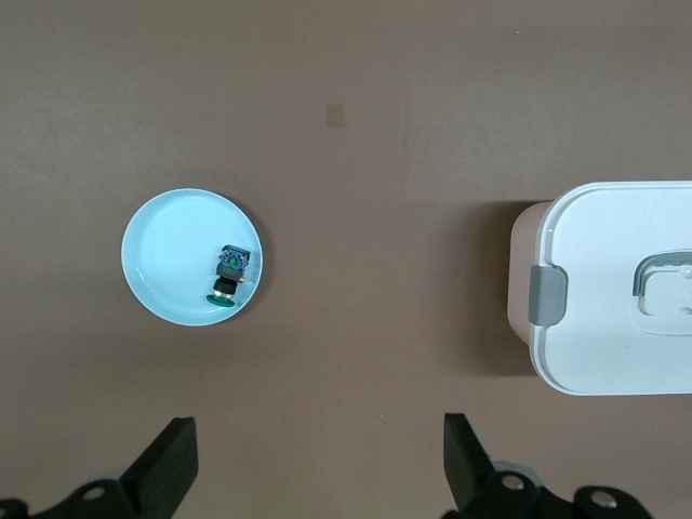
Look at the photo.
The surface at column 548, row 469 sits 64.9 cm from the camera.
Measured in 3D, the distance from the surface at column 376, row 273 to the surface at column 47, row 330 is 46.9 cm.
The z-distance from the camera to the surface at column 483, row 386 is 62.3 cm.
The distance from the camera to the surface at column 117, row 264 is 57.1 cm.
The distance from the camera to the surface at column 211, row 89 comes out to 54.1 cm.
